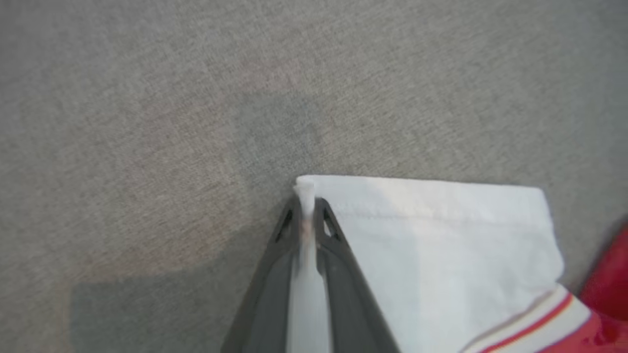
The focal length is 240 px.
### Let me know the depth of the white sleeve at 442,235. (Unit: centimetres) A rough figure will do.
Approximately 10 centimeters.

### Let me know the depth of the point at 297,185. (Unit: centimetres) A rough figure will do.
Approximately 10 centimeters.

### Let me know the depth of the point at 184,30. (Unit: centimetres) A rough figure will do.
Approximately 10 centimeters.

### Let me know the depth of the point at 251,34. (Unit: centimetres) A rough figure will do.
Approximately 10 centimeters.

### Let me know the depth of the point at 245,184. (Unit: centimetres) A rough figure will do.
Approximately 10 centimeters.

### Let me know the depth of the point at 198,334. (Unit: centimetres) A rough figure will do.
Approximately 10 centimeters.

